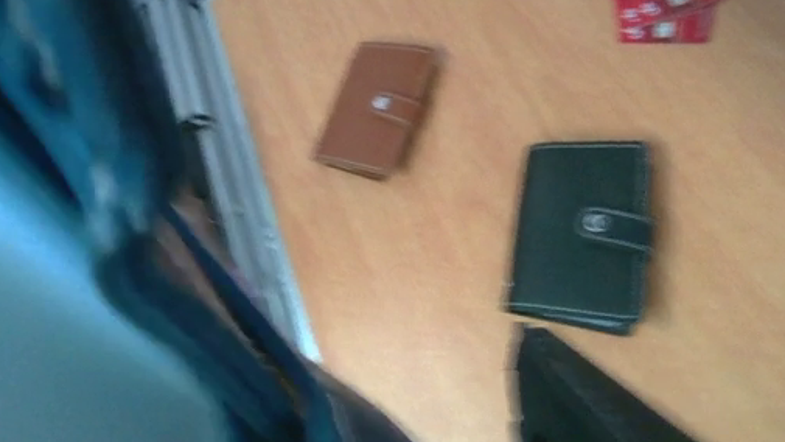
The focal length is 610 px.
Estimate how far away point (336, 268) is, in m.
0.450
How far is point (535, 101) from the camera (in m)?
0.419
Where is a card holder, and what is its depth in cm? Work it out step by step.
Location: (583, 226)
Opposite edges: (570, 323), (600, 141)
Span in pixels = sqrt((600 - 570)^2 + (323 - 141)^2) = 184 px
Actual span: about 10.8 cm
Depth = focal length * actual span / span in pixels = 610 * 10.8 / 184 = 35.8 cm
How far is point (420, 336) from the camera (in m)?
0.397
